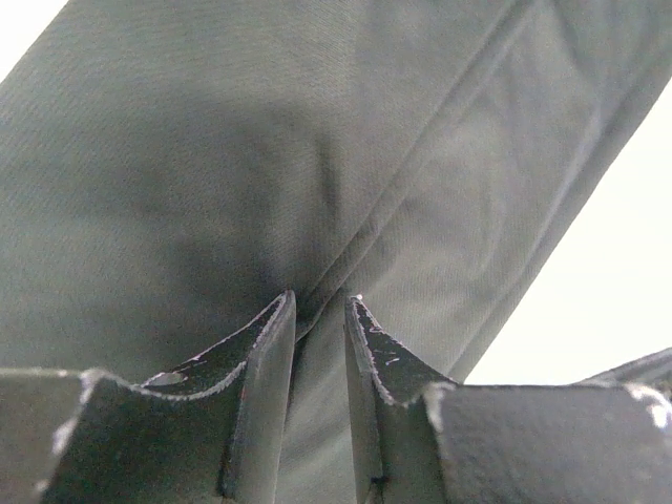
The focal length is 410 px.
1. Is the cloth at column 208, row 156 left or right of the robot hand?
Left
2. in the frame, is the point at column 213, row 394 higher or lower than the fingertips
Lower
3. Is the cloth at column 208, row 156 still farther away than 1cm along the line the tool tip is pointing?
Yes
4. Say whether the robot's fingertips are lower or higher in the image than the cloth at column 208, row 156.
Lower
